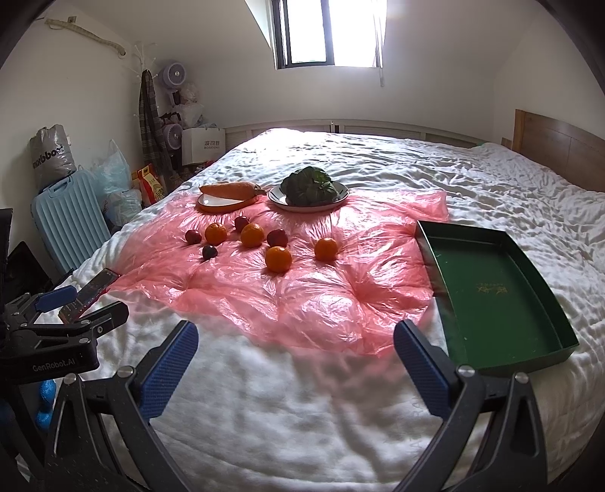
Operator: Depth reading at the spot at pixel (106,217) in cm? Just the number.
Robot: 124.4
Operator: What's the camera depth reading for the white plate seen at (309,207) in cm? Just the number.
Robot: 47.9
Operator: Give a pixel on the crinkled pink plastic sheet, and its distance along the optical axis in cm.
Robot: (321,303), 25.4 cm
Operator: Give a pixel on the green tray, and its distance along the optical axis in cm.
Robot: (492,295), 24.9 cm
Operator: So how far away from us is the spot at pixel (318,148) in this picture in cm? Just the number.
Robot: 102.9
